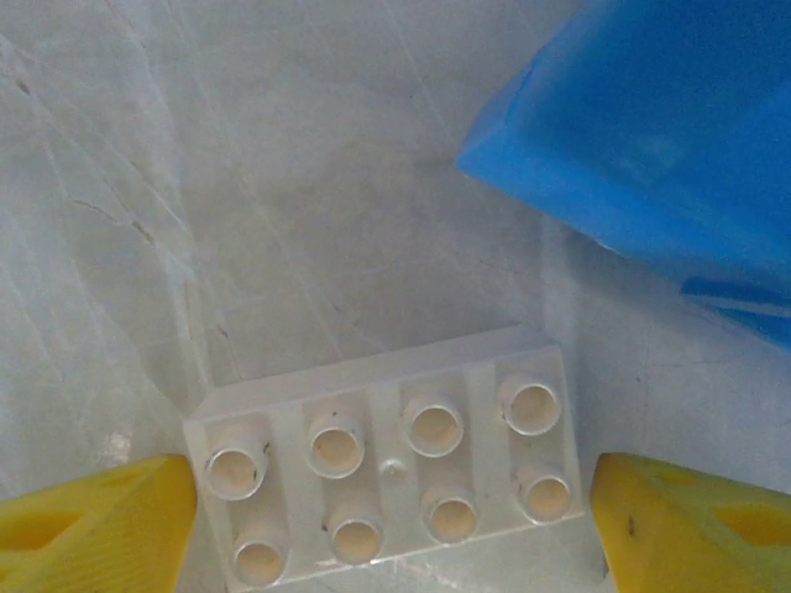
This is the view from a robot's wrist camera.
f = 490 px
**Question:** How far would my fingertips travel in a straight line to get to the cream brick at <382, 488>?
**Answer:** 0.5 inches

